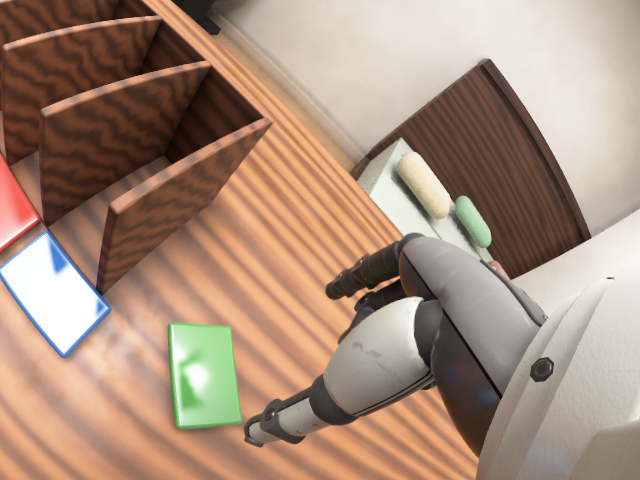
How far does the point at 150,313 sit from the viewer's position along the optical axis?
231 mm

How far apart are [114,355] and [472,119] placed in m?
1.976

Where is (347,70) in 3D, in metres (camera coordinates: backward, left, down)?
(-1.989, -0.195, -1.200)

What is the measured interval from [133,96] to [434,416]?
20.78 inches

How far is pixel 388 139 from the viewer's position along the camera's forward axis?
192.2 centimetres

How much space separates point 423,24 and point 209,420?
2.220 metres

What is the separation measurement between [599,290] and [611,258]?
7.058 ft

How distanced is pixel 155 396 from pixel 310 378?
16.0 cm

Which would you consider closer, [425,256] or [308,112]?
[425,256]

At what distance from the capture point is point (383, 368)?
0.073m

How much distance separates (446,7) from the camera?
58.74 inches

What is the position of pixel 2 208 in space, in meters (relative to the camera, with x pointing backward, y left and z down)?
(-0.161, 0.261, -0.026)

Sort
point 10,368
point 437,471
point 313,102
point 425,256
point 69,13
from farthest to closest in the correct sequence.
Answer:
point 313,102 → point 437,471 → point 69,13 → point 10,368 → point 425,256

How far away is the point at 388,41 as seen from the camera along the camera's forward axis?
5.805 ft

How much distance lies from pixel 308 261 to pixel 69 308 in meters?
0.271

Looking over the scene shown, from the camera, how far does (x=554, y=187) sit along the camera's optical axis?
1.620 metres

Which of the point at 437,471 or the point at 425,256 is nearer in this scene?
the point at 425,256

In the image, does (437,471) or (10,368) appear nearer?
(10,368)

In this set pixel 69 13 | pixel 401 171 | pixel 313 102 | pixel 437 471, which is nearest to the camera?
pixel 69 13

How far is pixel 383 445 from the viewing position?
12.52 inches

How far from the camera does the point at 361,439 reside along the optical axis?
304 mm

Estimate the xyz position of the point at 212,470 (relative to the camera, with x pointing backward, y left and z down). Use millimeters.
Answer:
(-196, 88, 188)

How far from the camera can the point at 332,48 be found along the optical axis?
192.9 centimetres
